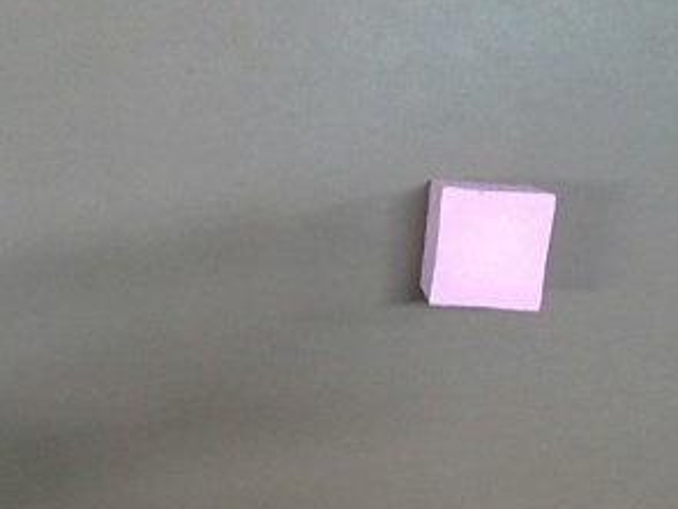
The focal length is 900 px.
Q1. What's the z-distance of the surface at column 510, row 459 from the camera? [mm] Roughly is fine.
A1. 552 mm.

Q2. What's the distance to the surface at column 663, row 74 from the camera position? [mm] Roughly is fine.
A2. 514 mm.

Q3. How much distance separates the camera from the surface at column 65, row 383? [mm] Roughly is fine.
A3. 544 mm.

Q4. Estimate depth: the surface at column 400, row 484. [mm] Roughly is fine.
A4. 555 mm.

Q5. How far off is the surface at column 487, row 498 from whoever took this picture? [mm] Roughly is fine.
A5. 557 mm.

Q6. What is the distance between the surface at column 65, row 383 and the surface at column 487, row 498, measured point to point? [mm] Roughly is fine.
A6. 275 mm.

Q7. please estimate depth for the surface at column 596, row 332
[mm] Roughly is fine.
A7. 539 mm.

Q8. Not the pixel distance, the real one: how far is the surface at column 510, row 459 from the surface at column 400, row 484? [mm] Roughly is fine.
A8. 71 mm.

